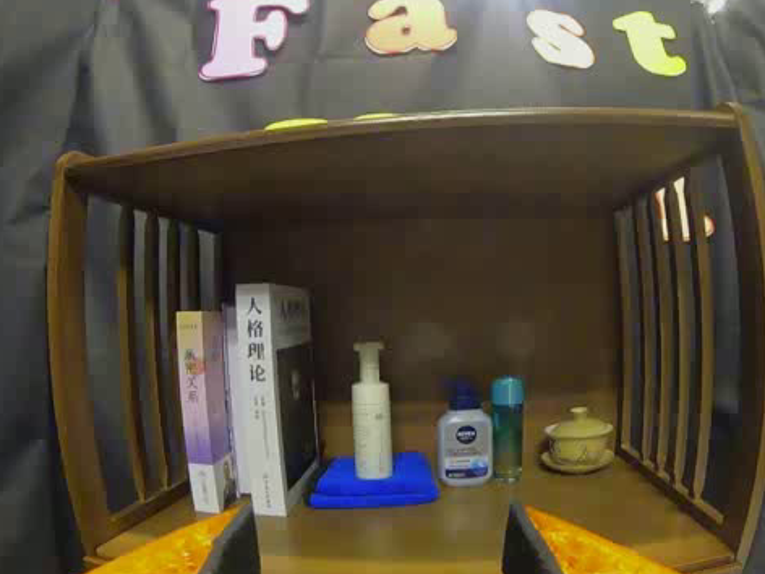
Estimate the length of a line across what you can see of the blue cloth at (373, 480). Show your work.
Real size ~ 12.3 cm
Edges: (313, 486), (431, 476)
Size in pixels = sqrt((431 - 313)**2 + (486 - 476)**2) = 118 px
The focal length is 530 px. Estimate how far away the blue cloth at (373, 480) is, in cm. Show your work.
Distance = focal length * real size / size in pixels = 530 * 12.3 / 118 = 55.2 cm
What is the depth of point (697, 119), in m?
0.32
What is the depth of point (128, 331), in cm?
48.3
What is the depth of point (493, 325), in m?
0.67
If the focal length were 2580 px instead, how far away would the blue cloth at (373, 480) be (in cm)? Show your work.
Distance = focal length * real size / size in pixels = 2580 * 12.3 / 118 = 268.9 cm
